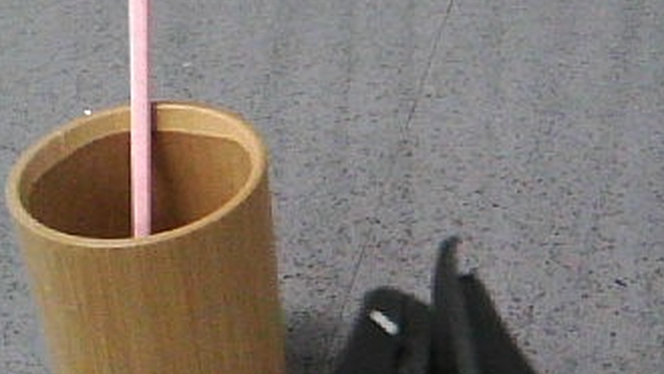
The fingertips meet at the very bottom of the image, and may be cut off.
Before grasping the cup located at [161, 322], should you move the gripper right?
no
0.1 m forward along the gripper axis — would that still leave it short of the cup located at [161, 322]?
yes
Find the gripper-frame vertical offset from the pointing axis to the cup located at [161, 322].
down by 0.105 m
